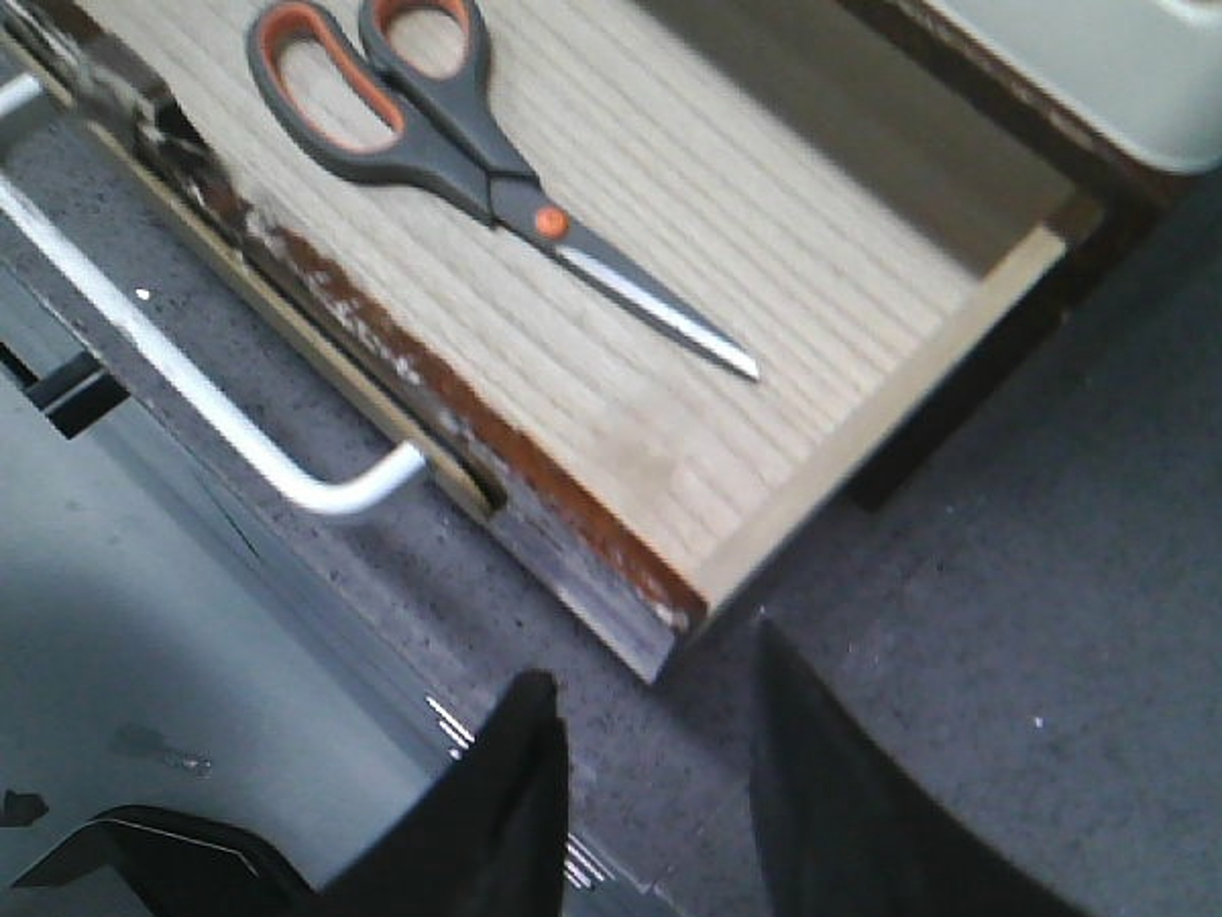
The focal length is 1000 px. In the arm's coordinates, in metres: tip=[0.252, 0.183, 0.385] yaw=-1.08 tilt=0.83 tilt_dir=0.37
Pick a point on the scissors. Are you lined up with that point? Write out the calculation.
Scissors: pixel (451, 151)
Going straight down, the gripper lands at: (573, 899)
Gap right in the image ≈ -0.048 m
Gap up in the image ≈ 0.204 m
Image right, in the arm's axes = (cos(yaw), sin(yaw)) = (cos(-1.08), sin(-1.08)) = (0.471, -0.882)
Image up, in the arm's axes = (-sin(yaw), cos(yaw)) = (0.882, 0.471)
Move = gap right × image right + gap up × image up = -0.048 × (0.471, -0.882) + 0.204 × (0.882, 0.471) = (0.157, 0.138) m
New position = tip + move = (0.252, 0.183) + (0.157, 0.138) = (0.409, 0.321) m
Distance to move = √(0.157² + 0.138²) = 0.209 m
Lined up (within 0.02 m)? 0.209 ≥ 0.02, so no
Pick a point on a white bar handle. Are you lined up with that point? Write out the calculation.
White bar handle: pixel (337, 500)
Going straight down, the gripper lands at: (573, 899)
Gap right in the image ≈ -0.065 m
Gap up in the image ≈ 0.079 m
Image right, in the arm's axes = (cos(yaw), sin(yaw)) = (cos(-1.08), sin(-1.08)) = (0.471, -0.882)
Image up, in the arm's axes = (-sin(yaw), cos(yaw)) = (0.882, 0.471)
Move = gap right × image right + gap up × image up = -0.065 × (0.471, -0.882) + 0.079 × (0.882, 0.471) = (0.039, 0.095) m
New position = tip + move = (0.252, 0.183) + (0.039, 0.095) = (0.291, 0.278) m
Distance to move = √(0.039² + 0.095²) = 0.103 m
Lined up (within 0.02 m)? 0.103 ≥ 0.02, so no
